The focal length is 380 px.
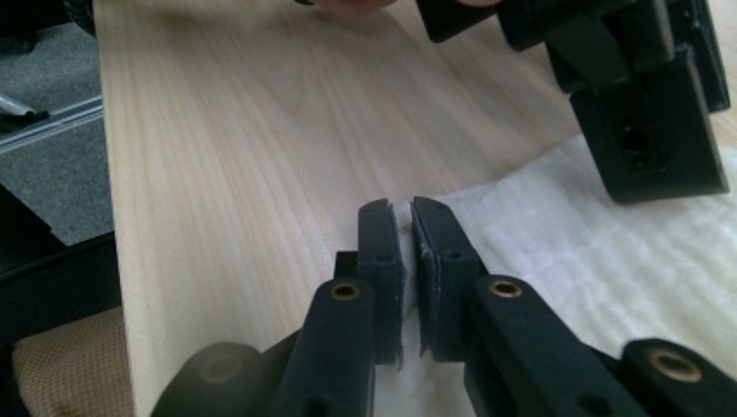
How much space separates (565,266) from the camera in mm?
94

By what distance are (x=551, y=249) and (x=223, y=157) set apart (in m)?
0.112

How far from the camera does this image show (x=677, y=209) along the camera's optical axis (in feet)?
0.385

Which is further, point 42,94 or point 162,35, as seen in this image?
point 42,94

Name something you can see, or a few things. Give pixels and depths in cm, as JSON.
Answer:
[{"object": "cloth", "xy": [409, 216], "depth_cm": 10.2}]

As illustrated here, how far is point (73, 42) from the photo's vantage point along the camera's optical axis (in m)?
1.227

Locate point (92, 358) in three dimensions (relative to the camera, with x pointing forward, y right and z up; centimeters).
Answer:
(19.1, -14.0, -7.7)

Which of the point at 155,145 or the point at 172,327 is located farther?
the point at 155,145

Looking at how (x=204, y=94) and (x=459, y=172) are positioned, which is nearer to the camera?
(x=459, y=172)

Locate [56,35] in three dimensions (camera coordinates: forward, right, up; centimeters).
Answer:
(124.8, -103.5, 57.4)

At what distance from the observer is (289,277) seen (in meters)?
0.114

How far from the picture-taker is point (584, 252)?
96 millimetres

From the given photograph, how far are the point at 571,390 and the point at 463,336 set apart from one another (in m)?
0.030

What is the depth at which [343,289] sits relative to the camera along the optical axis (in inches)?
2.78

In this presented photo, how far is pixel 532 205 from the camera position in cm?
10.2

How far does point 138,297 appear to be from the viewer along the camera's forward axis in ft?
0.375

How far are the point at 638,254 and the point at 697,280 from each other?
0.62 inches

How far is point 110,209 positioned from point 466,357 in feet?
3.509
